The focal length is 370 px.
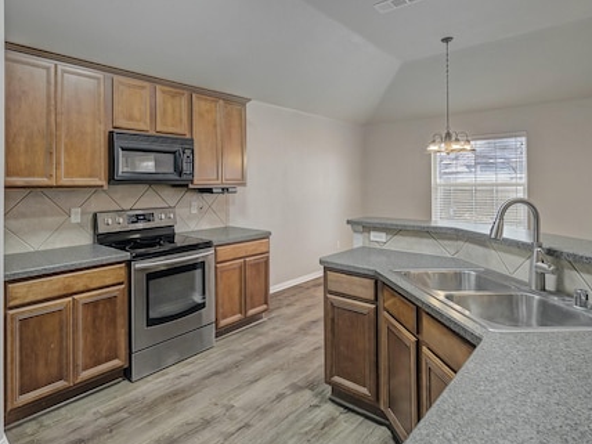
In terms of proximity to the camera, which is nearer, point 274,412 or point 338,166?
point 274,412

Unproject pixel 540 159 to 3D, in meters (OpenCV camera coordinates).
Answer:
(3.22, -0.88, 5.53)

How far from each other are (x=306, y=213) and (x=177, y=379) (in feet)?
10.8

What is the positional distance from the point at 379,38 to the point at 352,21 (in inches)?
25.2

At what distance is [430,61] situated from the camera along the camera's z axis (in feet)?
16.6

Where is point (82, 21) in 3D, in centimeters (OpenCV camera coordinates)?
(-161, -151, 247)

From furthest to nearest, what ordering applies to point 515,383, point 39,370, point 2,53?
point 39,370 → point 2,53 → point 515,383

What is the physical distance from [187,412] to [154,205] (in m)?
1.87

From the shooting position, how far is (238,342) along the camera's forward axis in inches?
138

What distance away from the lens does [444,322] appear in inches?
65.6

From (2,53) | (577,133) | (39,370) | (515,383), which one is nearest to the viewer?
(515,383)

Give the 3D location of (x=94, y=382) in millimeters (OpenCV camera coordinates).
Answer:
(-1409, 1106, 2526)

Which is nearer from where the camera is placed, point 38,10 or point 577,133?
point 38,10

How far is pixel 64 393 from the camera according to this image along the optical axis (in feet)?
7.73

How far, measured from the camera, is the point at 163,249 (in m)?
2.84

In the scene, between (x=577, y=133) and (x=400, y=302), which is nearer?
(x=400, y=302)

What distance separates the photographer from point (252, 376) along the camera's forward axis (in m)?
2.91

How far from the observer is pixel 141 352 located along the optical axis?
8.98 feet

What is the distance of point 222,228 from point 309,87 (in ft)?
7.13

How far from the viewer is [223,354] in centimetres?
323

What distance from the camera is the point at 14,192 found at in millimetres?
2502

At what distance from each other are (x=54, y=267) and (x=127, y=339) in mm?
793

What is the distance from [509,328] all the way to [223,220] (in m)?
3.30
